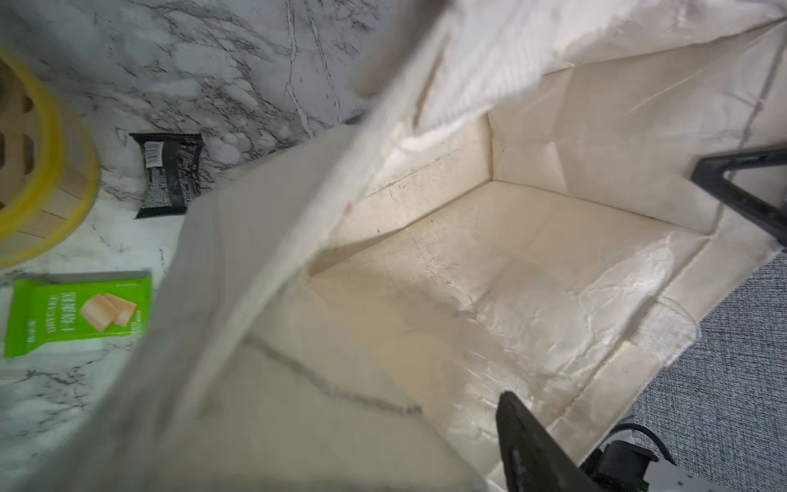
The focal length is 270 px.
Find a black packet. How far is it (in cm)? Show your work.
Pixel: (168, 175)
Opposite edges: (166, 133), (172, 215)
Size in the image = sqrt((172 - 166)^2 + (215 - 133)^2) = 82 px
Actual size: about 7.3 cm
Depth = focal length * actual size / size in the image = 270 * 7.3 / 82 = 24.0 cm
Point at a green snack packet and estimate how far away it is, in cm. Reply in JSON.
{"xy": [79, 312], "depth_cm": 22.0}
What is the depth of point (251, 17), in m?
0.318
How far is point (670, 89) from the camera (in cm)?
19.7
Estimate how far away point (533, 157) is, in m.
0.320
